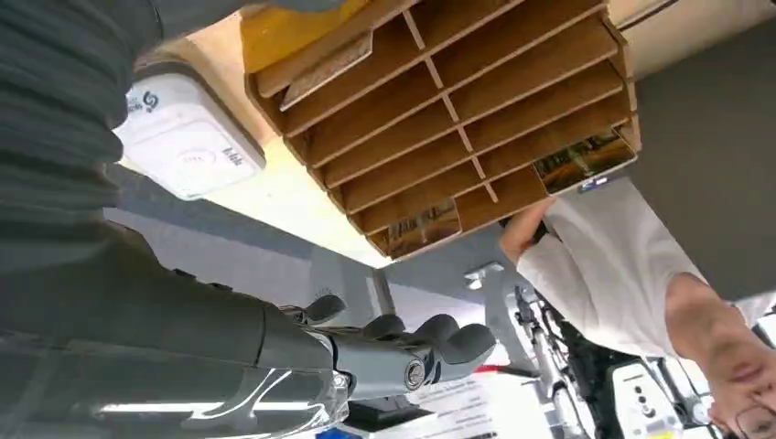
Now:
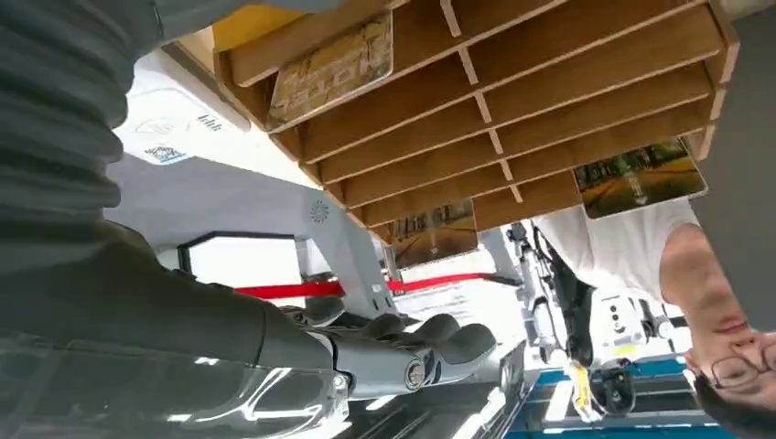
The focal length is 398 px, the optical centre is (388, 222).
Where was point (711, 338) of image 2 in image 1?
[729, 388]
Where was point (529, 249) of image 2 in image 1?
[539, 330]
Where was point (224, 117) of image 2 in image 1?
[245, 150]
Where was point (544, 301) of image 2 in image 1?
[563, 386]
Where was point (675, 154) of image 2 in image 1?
[610, 138]
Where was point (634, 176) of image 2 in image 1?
[581, 159]
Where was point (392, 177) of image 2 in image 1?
[384, 182]
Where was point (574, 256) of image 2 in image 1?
[577, 314]
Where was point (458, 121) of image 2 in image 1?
[433, 122]
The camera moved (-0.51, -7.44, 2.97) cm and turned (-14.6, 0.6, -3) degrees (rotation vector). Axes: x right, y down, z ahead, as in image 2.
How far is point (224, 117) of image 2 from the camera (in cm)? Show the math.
In image 1: (245, 150)
Lens distortion: small
Corrected for the turn = (245, 150) rotated by (14.6, -0.6, 3) degrees = (235, 29)
Shift in y = 29 − 117 = -88 px
Pixels from centre = 29 − 222 = -193 px
Depth = (focal length × move down − pixels from centre × move ahead) / shift = (398 × (-7.44) − (-193) × 2.97) / (-88) = (-2961.12 − (-573.21)) / (-88) = -2387.91 / (-88) = 27.1 cm
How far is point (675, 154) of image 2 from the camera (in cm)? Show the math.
In image 1: (610, 138)
Lens distortion: small
Corrected for the turn = (610, 138) rotated by (14.6, -0.6, 3) degrees = (631, 38)
Shift in y = 38 − 154 = -116 px
Pixels from centre = 38 − 222 = -184 px
Depth = (focal length × move down − pixels from centre × move ahead) / shift = (398 × (-7.44) − (-184) × 2.97) / (-116) = (-2961.12 − (-546.48)) / (-116) = -2414.64 / (-116) = 20.8 cm
